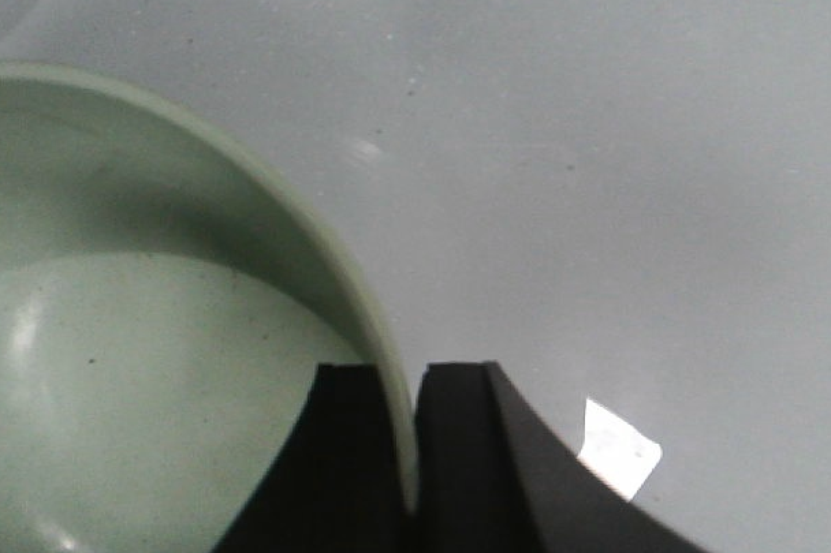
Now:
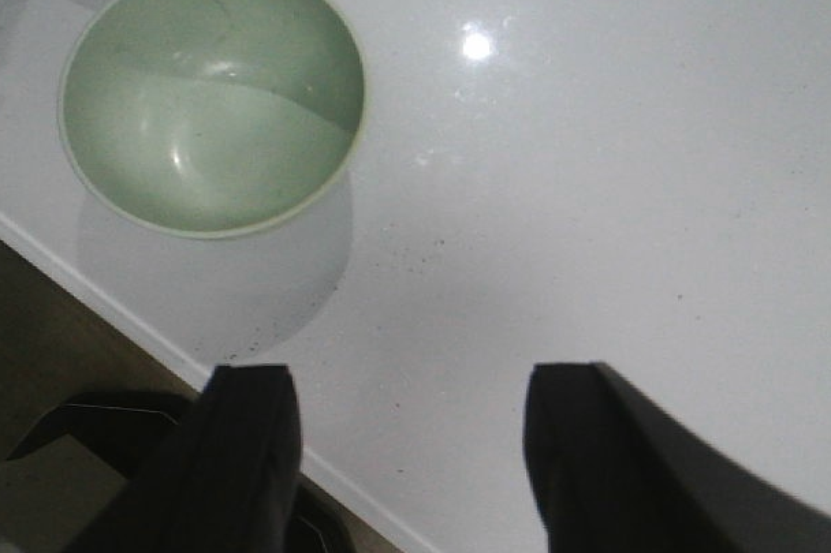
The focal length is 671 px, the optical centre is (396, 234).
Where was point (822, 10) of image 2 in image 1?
out of view
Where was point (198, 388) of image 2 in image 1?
out of view
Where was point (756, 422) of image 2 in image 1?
out of view
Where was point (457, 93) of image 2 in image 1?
[561, 152]
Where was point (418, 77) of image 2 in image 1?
[472, 126]
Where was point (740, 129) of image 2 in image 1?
out of view
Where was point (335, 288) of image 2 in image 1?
out of view
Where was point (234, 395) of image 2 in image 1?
on the gripper
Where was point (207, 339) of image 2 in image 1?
out of view
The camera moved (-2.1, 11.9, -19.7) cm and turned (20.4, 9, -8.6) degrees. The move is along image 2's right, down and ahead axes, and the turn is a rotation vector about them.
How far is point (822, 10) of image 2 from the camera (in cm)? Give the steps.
In image 1: out of view, so can't triangulate
Depth ≈ 38.0 cm
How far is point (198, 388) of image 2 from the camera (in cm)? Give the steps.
In image 1: out of view, so can't triangulate
Depth ≈ 31.5 cm
